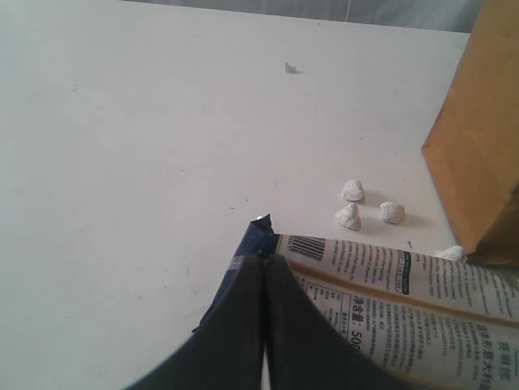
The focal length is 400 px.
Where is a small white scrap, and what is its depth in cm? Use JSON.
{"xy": [393, 211], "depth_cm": 28.9}
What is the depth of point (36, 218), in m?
0.274
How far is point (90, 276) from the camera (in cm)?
24.2
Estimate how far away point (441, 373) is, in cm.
14.5
